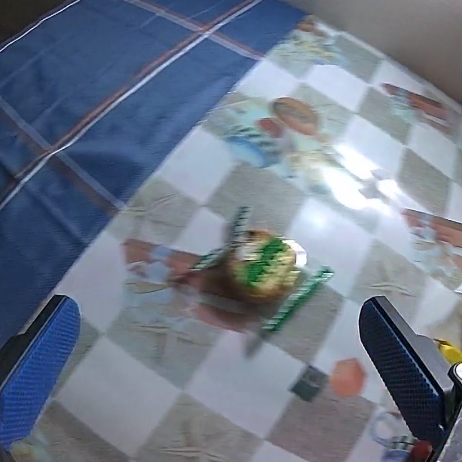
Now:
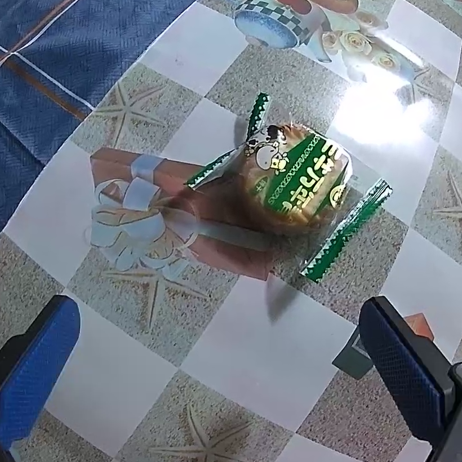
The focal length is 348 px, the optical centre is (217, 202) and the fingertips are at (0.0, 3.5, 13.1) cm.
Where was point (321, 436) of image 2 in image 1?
[284, 443]
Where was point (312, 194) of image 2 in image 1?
[274, 276]
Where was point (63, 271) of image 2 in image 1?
[101, 323]
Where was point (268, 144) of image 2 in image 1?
[245, 244]
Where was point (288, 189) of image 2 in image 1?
[257, 273]
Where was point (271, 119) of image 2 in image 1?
[247, 226]
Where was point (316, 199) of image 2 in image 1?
[277, 279]
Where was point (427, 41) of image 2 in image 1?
[374, 153]
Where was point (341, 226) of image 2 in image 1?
[296, 297]
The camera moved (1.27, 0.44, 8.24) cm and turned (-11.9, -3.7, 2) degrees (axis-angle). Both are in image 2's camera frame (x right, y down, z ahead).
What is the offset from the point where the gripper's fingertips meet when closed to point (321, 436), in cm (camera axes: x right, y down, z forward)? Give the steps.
Match in image 1: (284, 443)
Lens distortion: too large to triangulate
Depth by eye ≈ 13.9 cm
Right of the camera ≈ 5.2 cm
Down from the camera ≈ 11.7 cm
From the fingertips = (right, down, depth) − fingertips = (5.2, 11.7, 13.9) − (0.0, 3.5, 13.1) = (5.2, 8.2, 0.8) cm
Between the fingers? no
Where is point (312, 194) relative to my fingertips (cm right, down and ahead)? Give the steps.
Match in image 1: (274, 276)
Lens distortion: small
Corrected for the turn = (274, 276) rotated by (11.9, 3.7, -2) degrees = (297, 201)
Disparity in x = 297 − 312 = -15 px
Pixels from centre = 297 − 217 = 80 px
Depth = (focal length × move right − pixels from centre × move ahead) ÷ disparity = (348 × 1.27 − 80 × 8.24) ÷ (-15) = (441.96 − 659.2) ÷ (-15) = -217.24 ÷ (-15) = 14.5 cm
Right of the camera ≈ 4.1 cm
Down from the camera ≈ -0.4 cm
From the fingertips = (right, down, depth) − fingertips = (4.1, -0.4, 14.5) − (0.0, 3.5, 13.1) = (4.1, -3.9, 1.4) cm
Between the fingers? no
